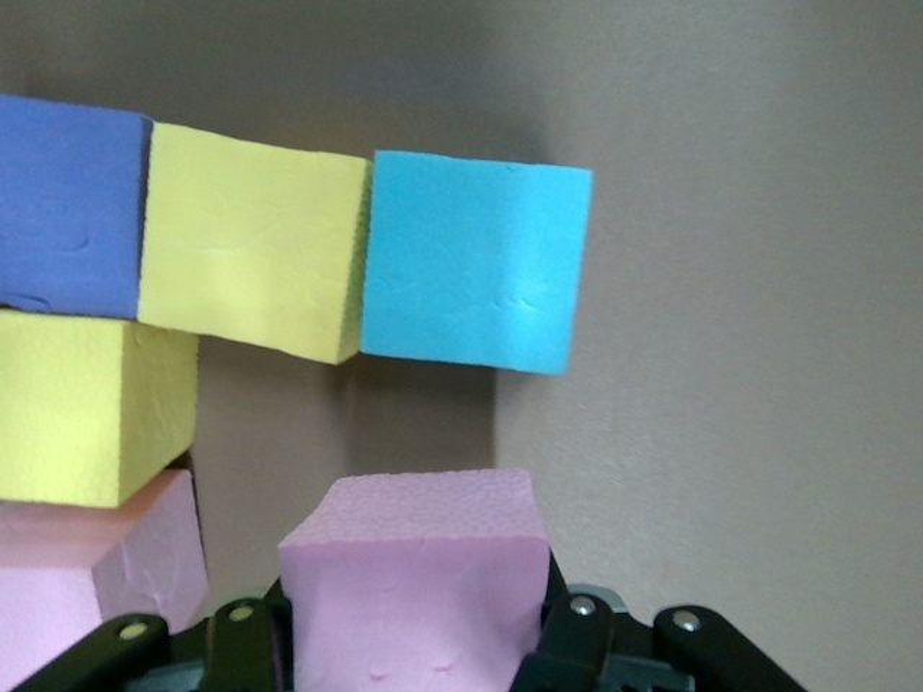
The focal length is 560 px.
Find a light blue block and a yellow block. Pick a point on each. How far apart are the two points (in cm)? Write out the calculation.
Light blue block: at (476, 241), depth ≈ 15.2 cm
Yellow block: at (257, 227), depth ≈ 15.7 cm
Gap in the image plane ≈ 6.2 cm
Depth gap = 15.7 - 15.2 = 0.5 cm
Straight-line distance = √(gap in the image plane² + depth gap²) = √(6.2² + 0.5²) = 6.2 cm
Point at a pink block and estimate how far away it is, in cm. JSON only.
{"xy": [414, 573], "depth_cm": 11.4}
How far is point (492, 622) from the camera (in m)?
0.114
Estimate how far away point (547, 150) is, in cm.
20.6
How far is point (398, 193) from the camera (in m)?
0.152
